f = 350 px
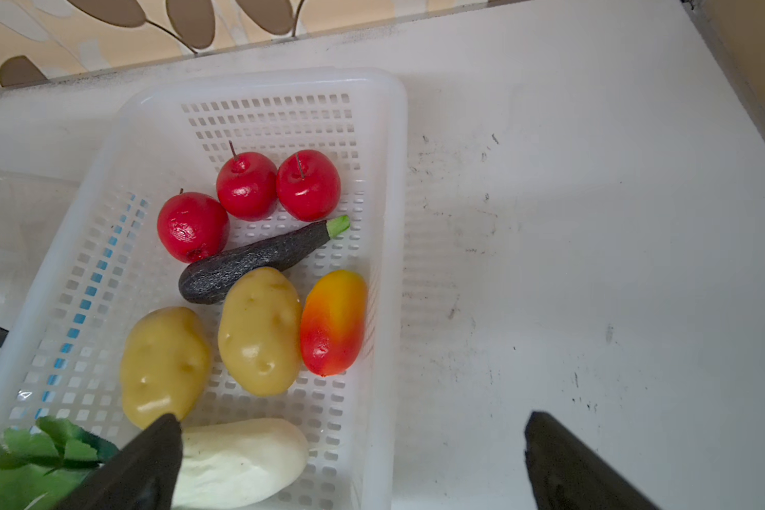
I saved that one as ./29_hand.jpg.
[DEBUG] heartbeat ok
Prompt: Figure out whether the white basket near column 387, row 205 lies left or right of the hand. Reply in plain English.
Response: The white basket near column 387, row 205 lies to the gripper's right.

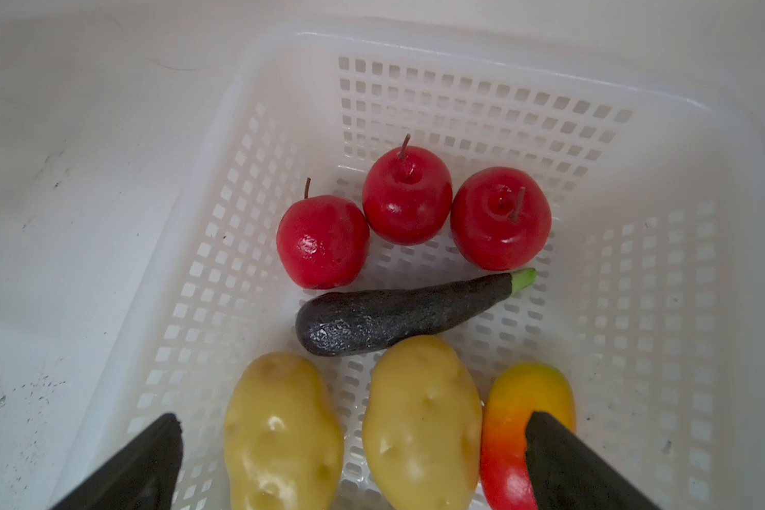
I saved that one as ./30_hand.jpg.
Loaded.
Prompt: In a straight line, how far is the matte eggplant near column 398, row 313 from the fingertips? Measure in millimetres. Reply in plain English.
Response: Distance from the fingertips to the matte eggplant near column 398, row 313: 125 mm.

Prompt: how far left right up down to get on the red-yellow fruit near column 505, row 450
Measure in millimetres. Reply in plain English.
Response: The horizontal and vertical correction to target the red-yellow fruit near column 505, row 450 is 81 mm right and 90 mm down.

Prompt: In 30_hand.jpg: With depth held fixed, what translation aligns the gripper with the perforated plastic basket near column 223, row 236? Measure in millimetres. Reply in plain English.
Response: Before approaching the perforated plastic basket near column 223, row 236, the arm must first move 72 mm left and 1 mm up.

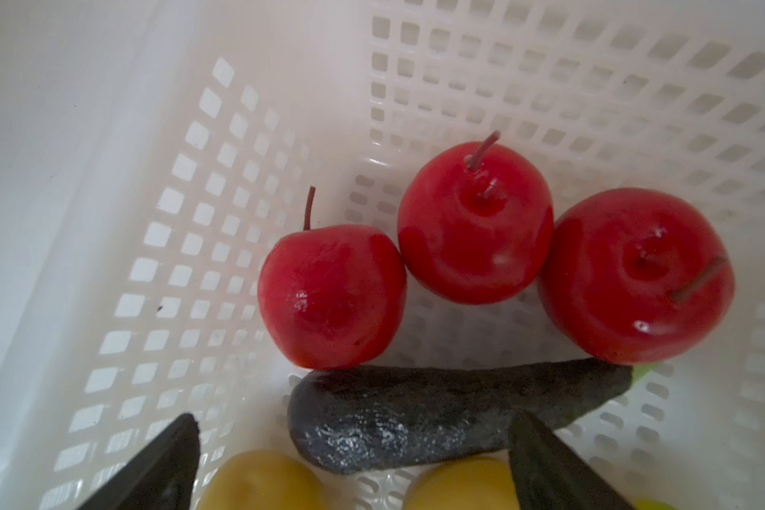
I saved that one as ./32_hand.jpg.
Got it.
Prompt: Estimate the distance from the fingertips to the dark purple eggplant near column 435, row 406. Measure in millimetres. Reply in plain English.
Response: Straight-line range from the fingertips to the dark purple eggplant near column 435, row 406: 55 mm.

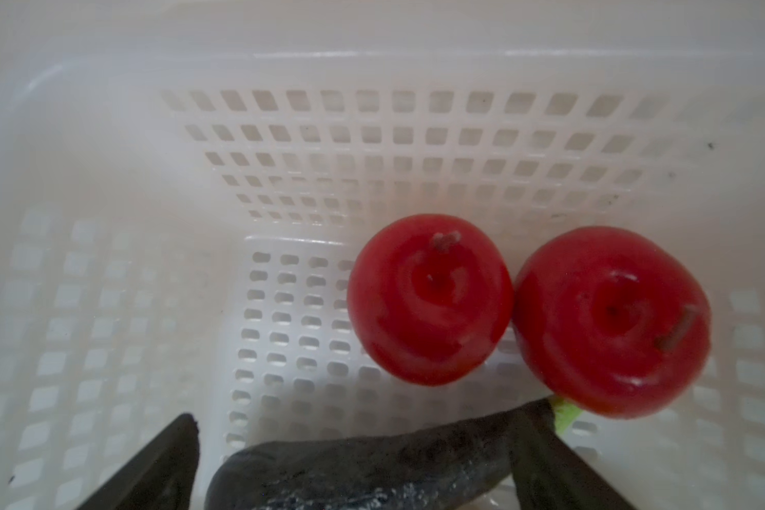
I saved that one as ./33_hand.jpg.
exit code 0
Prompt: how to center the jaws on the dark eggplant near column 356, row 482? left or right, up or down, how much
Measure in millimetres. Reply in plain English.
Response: For the TCP to aim directly at the dark eggplant near column 356, row 482, the required in-plane correction is 2 mm right and 47 mm down.

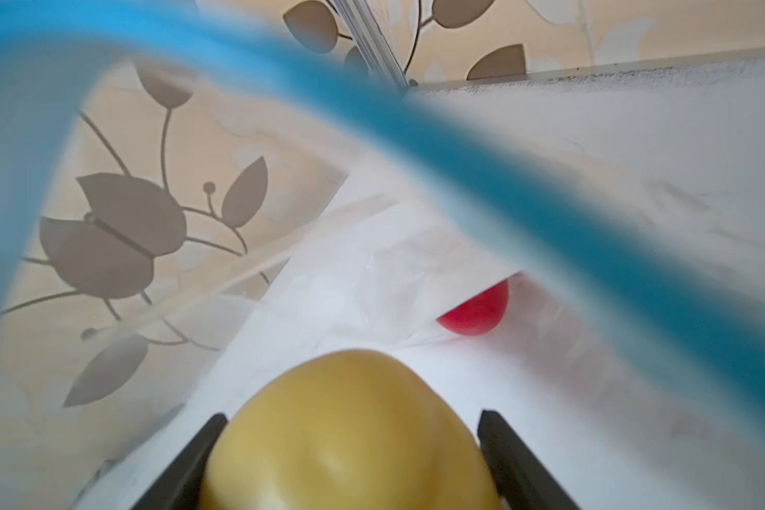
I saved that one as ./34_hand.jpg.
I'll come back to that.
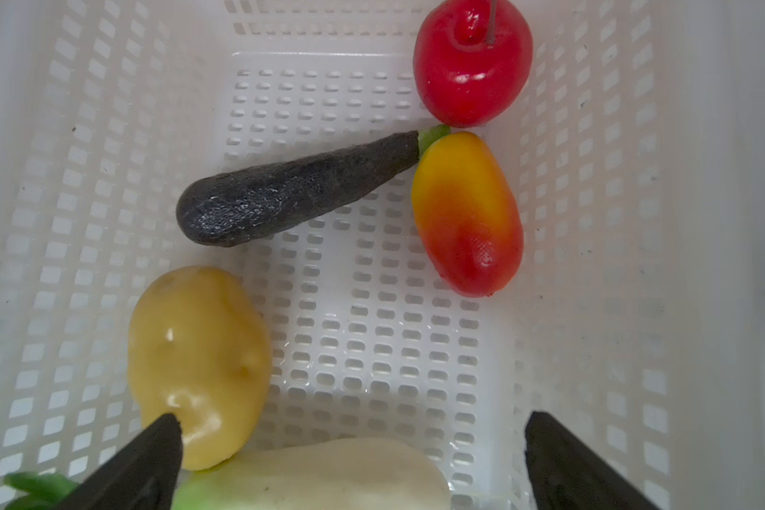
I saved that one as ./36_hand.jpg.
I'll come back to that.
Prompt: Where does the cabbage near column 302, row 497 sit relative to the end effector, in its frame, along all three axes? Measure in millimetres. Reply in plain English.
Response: Getting the fingertips onto the cabbage near column 302, row 497 requires moving 21 mm left, 73 mm down and 24 mm forward.

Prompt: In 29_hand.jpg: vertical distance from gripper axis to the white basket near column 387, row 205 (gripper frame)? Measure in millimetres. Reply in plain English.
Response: On the wrist cam picture, the white basket near column 387, row 205 is away from where the fingers aim, vertically, by 3 mm up.

